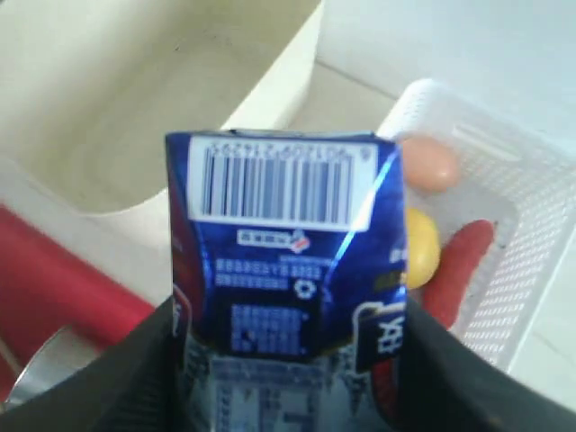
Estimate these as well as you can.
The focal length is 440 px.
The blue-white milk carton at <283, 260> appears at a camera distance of 7.9 centimetres.
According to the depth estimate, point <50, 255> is 37.7 centimetres from the camera.
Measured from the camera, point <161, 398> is 8.8 centimetres away.
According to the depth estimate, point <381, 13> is 34.7 centimetres from the camera.
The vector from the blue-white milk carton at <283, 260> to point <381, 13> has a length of 31.8 centimetres.
